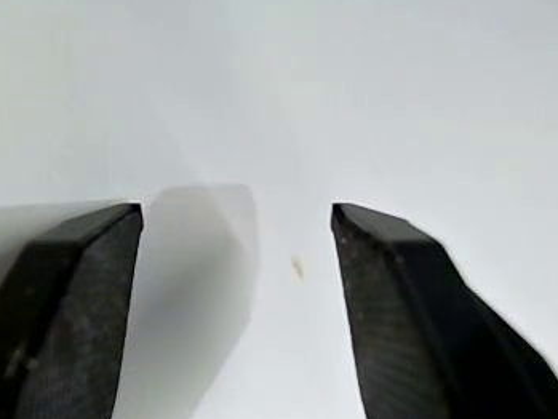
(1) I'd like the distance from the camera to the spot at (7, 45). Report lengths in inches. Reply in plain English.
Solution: The depth of the spot at (7, 45) is 3.9 inches.
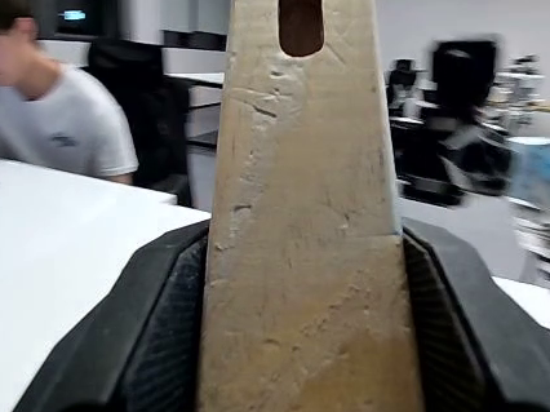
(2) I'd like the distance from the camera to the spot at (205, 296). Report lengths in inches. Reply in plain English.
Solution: The depth of the spot at (205, 296) is 2.9 inches.
